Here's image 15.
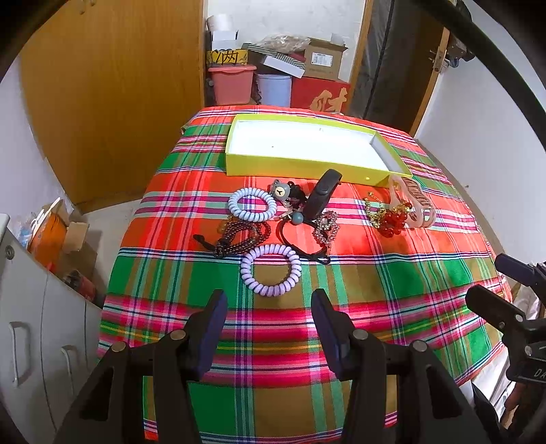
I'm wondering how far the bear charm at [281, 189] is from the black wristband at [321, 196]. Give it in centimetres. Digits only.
5
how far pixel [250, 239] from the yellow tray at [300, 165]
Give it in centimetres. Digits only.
12
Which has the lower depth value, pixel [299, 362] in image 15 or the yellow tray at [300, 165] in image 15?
pixel [299, 362] in image 15
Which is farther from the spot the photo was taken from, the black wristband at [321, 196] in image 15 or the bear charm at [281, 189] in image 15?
bear charm
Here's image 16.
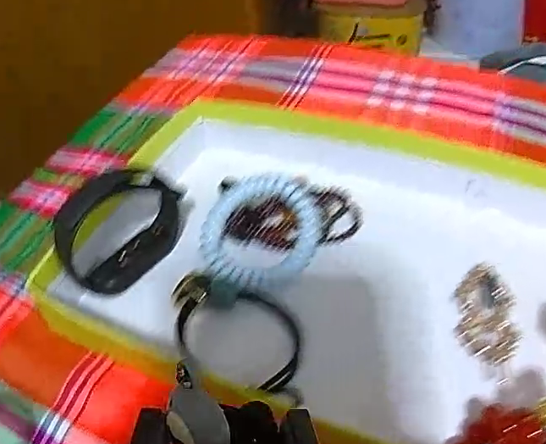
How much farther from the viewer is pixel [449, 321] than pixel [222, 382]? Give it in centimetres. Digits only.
4
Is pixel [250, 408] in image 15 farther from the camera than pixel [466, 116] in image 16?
no
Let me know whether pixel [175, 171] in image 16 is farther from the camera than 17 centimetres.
yes
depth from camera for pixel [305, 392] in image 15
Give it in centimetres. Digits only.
13
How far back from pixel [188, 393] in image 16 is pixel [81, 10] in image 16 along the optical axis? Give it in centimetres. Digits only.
60
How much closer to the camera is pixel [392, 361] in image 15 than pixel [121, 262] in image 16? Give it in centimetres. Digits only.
17
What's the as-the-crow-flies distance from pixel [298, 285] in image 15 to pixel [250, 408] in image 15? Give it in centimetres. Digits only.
11
